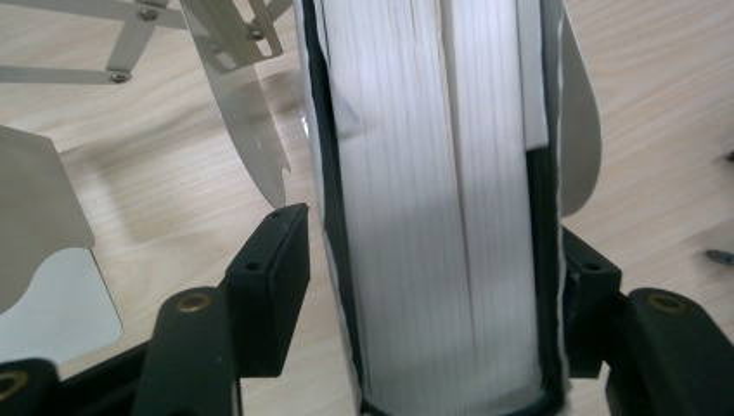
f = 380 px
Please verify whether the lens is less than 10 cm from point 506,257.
Yes

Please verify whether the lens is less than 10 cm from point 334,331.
No

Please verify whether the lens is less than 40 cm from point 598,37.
Yes

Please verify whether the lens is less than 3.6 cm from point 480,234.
No

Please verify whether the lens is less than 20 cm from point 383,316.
Yes

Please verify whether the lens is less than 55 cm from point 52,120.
Yes

